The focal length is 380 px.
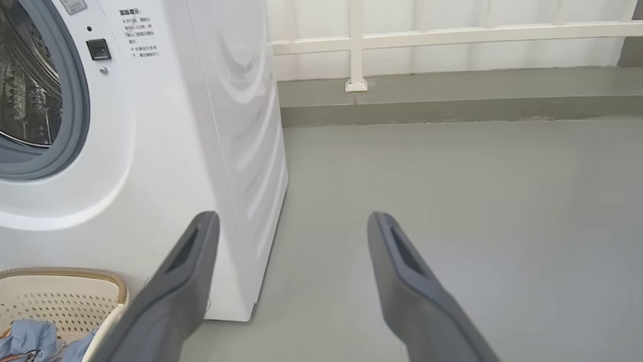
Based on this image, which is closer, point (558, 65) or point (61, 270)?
point (61, 270)

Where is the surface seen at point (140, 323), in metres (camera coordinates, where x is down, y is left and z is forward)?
(0.024, 0.031, 0.063)

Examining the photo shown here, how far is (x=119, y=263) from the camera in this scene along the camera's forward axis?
525 millimetres

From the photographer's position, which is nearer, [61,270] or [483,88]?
[61,270]

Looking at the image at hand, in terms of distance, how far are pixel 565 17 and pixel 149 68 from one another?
1.175 metres

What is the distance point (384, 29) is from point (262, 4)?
0.607 meters

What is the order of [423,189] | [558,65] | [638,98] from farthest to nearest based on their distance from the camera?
[558,65] → [638,98] → [423,189]

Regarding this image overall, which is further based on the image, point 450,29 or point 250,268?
point 450,29

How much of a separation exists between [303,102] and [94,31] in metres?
0.825

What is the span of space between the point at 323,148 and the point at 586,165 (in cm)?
62.0

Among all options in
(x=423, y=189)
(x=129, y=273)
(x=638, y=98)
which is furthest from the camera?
(x=638, y=98)

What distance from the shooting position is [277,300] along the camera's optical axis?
645mm

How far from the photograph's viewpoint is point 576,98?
1074mm

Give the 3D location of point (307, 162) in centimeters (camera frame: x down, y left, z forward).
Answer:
(-5.0, 3.8, 101.9)

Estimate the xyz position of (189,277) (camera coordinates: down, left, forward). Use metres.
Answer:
(0.019, 0.026, 0.075)

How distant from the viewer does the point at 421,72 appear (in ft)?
4.281

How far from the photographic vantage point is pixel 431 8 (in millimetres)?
1114

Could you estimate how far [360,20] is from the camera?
3.570ft

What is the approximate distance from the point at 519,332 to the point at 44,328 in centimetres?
66.4

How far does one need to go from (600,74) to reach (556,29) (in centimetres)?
23.2

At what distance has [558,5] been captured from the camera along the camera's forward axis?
1.066m

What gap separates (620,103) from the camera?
107.3 centimetres

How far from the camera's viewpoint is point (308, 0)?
111.2 cm
